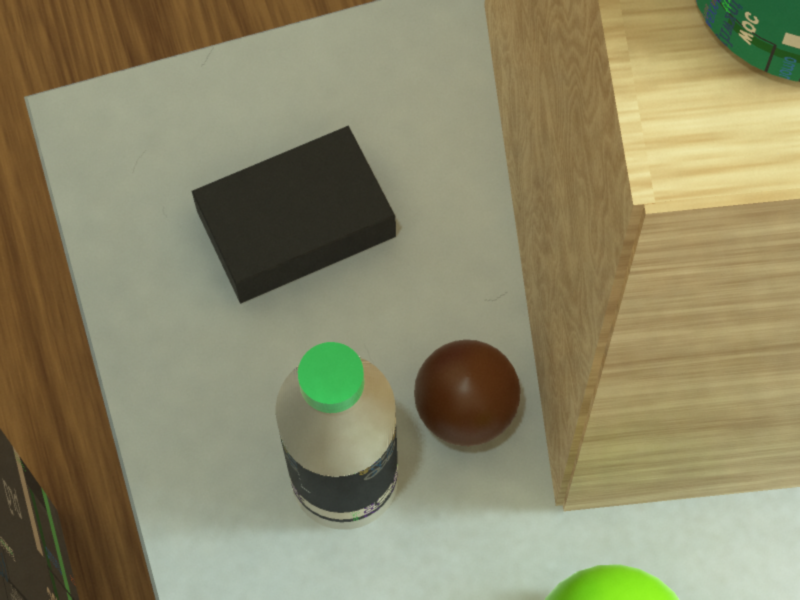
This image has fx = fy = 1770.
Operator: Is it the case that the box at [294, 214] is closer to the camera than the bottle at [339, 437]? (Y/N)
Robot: N
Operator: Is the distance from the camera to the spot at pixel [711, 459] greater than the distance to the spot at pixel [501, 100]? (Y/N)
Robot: N
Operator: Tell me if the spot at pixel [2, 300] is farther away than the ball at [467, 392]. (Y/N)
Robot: Y
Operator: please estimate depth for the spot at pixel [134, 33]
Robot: Roughly 198.2 cm.
